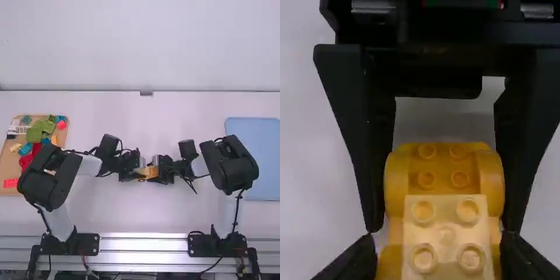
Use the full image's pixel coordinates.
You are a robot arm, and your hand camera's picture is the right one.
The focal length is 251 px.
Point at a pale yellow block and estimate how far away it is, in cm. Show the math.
Position in the image: (446, 220)
Edges: (403, 250), (491, 250)
Apparent span = 491 - 403 = 88 px
Physical span ≈ 3.2 cm
Depth = focal length * physical span / apparent span = 251 * 3.2 / 88 = 9.1 cm
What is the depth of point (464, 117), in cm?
17.0
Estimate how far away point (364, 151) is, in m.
0.10
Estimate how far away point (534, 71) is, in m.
0.09
